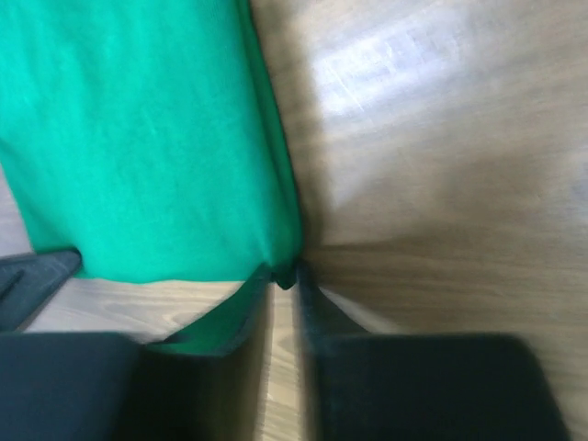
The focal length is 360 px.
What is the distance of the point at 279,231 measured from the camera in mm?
133

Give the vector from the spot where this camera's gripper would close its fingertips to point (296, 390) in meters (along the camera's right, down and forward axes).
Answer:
(0.005, 0.067, 0.037)

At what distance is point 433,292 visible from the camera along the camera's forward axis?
118mm

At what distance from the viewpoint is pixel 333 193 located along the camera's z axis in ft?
0.414

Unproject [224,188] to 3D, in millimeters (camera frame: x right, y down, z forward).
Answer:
(-27, -13, 140)

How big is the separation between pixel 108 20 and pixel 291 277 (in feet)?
0.402

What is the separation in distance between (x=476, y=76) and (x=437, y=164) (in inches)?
0.95

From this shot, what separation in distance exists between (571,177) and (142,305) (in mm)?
252

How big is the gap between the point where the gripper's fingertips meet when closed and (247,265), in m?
0.016

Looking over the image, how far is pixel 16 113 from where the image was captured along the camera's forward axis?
8.43 inches

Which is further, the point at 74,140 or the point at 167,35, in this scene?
the point at 74,140

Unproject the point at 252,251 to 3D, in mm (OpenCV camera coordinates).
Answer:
(-18, 11, 147)

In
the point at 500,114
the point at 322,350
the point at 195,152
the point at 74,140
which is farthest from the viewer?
the point at 74,140

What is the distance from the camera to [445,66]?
9.1 cm

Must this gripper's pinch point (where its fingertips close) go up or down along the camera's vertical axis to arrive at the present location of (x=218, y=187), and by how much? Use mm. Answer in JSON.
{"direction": "up", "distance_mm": 33}

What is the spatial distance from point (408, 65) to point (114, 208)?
0.540 feet

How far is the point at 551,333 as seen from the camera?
0.102 m

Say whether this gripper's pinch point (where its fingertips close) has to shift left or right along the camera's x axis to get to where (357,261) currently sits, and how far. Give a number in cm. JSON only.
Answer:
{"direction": "right", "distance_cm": 2.8}

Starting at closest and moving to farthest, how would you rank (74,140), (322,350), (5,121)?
(322,350), (74,140), (5,121)

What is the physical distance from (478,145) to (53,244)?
0.274 metres

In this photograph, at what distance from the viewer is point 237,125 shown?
0.408 ft

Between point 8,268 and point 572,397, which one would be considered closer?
point 572,397

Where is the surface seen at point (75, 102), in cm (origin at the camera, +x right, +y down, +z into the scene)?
(-10.6, -5.8, 17.3)

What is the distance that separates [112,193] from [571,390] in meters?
0.206

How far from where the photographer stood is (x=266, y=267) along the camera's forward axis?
0.452 feet

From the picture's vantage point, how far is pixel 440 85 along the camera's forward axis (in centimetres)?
9.4

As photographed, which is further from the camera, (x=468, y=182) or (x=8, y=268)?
(x=8, y=268)
